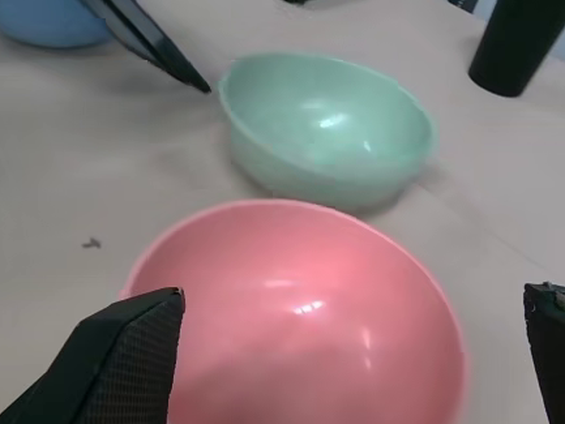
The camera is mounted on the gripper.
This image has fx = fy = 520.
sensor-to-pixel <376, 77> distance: 368 mm
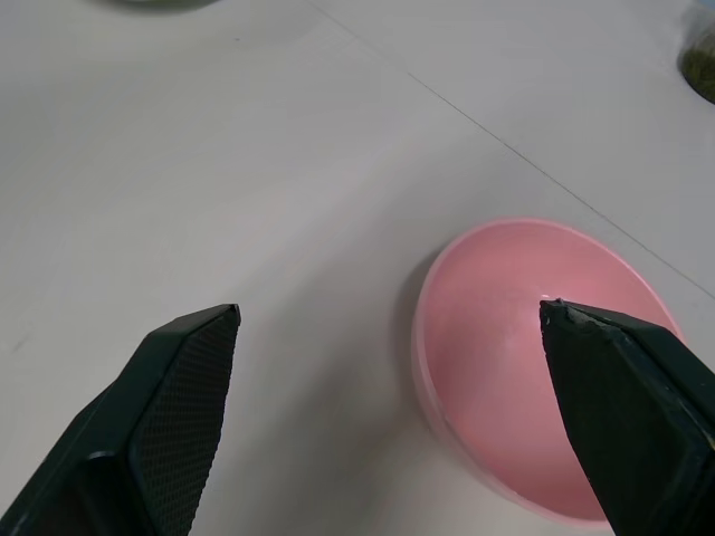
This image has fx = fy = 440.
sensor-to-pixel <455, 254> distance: 235 mm
